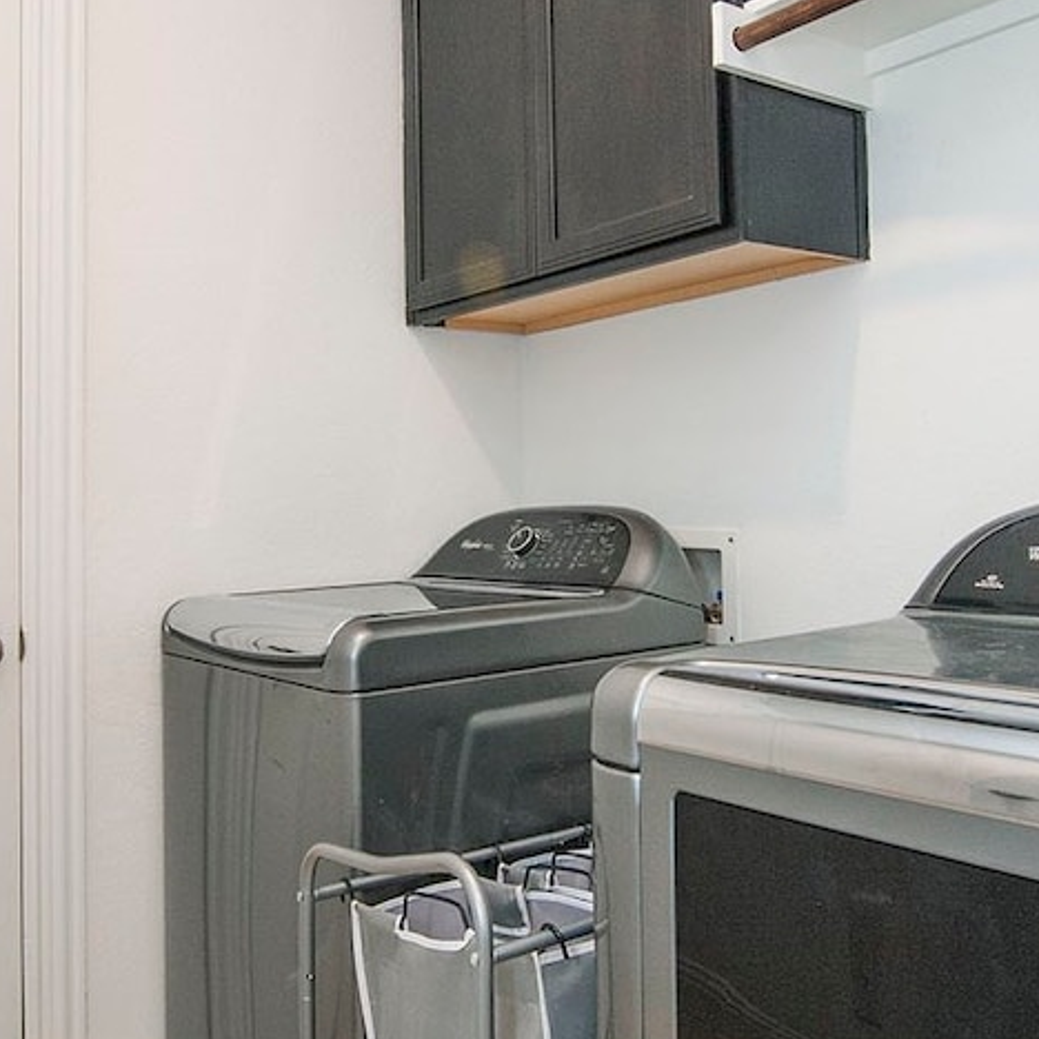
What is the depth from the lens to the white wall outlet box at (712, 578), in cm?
197.2
